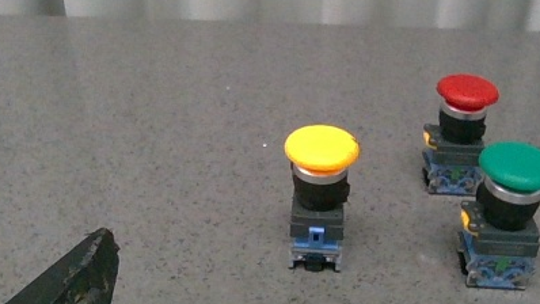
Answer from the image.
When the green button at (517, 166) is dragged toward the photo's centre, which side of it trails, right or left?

right

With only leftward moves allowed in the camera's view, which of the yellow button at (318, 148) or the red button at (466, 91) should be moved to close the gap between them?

the red button

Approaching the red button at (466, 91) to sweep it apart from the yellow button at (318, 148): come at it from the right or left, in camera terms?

left

